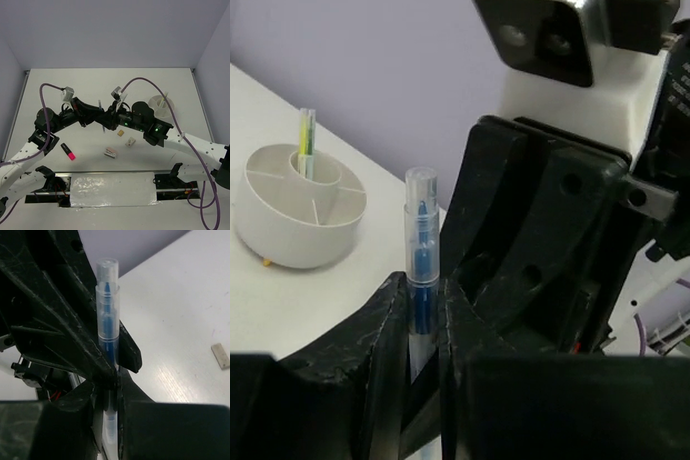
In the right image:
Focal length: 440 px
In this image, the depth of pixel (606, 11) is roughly thirteen centimetres.
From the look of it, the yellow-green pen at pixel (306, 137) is fifty centimetres from the camera.
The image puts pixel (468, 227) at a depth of sixteen centimetres.
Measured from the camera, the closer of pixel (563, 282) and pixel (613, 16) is pixel (613, 16).
